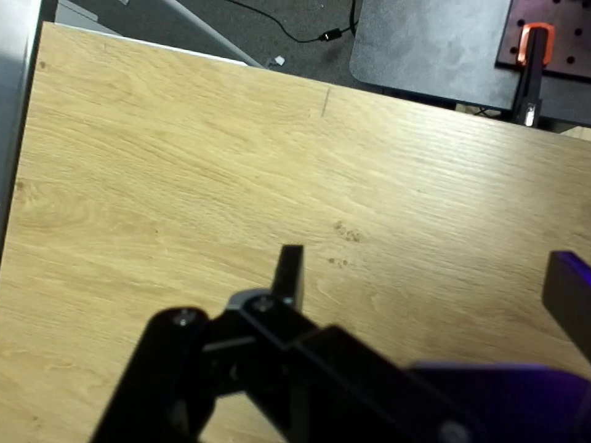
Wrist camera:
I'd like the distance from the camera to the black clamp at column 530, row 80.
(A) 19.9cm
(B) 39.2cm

B

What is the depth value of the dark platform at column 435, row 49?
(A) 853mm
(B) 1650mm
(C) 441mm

C

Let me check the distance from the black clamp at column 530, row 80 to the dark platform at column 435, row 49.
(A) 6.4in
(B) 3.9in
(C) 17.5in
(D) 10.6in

B

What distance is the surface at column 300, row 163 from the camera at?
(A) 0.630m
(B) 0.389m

B

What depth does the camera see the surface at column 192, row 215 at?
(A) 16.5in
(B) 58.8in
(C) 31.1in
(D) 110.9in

A

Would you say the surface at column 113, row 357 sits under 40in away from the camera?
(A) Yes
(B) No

A

